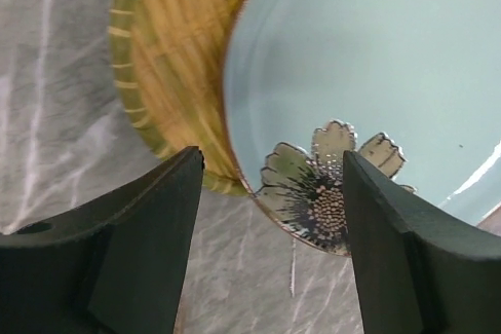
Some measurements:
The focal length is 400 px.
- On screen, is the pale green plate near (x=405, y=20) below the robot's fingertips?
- no
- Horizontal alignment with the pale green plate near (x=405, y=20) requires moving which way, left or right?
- right
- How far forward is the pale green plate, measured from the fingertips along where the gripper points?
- about 0.089 meters
